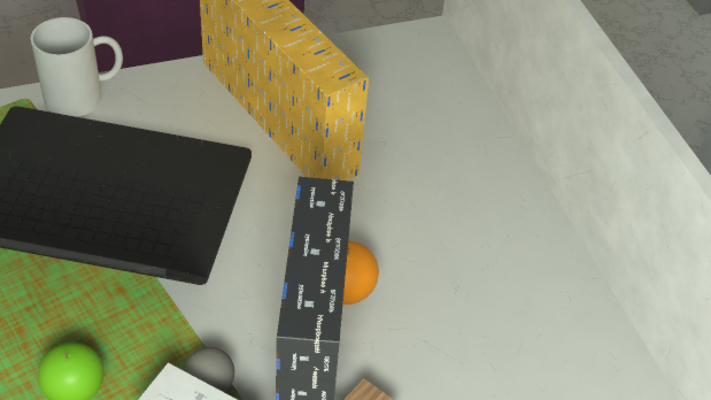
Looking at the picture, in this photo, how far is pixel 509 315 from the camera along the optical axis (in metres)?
1.293

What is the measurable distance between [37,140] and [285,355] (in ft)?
2.071

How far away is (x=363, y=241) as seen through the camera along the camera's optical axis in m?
1.356

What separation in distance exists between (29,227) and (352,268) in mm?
413

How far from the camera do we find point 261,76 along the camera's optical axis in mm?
1406

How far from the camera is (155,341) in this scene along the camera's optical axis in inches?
48.65

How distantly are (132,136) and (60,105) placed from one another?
11.3 cm

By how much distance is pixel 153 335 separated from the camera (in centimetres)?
124.2

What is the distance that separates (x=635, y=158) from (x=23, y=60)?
1.926 metres

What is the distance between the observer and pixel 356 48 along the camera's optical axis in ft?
5.266

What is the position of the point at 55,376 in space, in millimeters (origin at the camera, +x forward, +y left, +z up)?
(1131, 320, -188)

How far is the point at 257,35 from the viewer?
53.54 inches

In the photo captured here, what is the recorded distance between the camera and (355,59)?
62.57 inches

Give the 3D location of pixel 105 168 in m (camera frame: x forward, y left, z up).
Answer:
(1.393, 0.331, 0.042)

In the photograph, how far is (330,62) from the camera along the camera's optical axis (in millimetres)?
1310

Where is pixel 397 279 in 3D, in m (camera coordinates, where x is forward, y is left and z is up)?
(1.319, -0.054, -0.101)
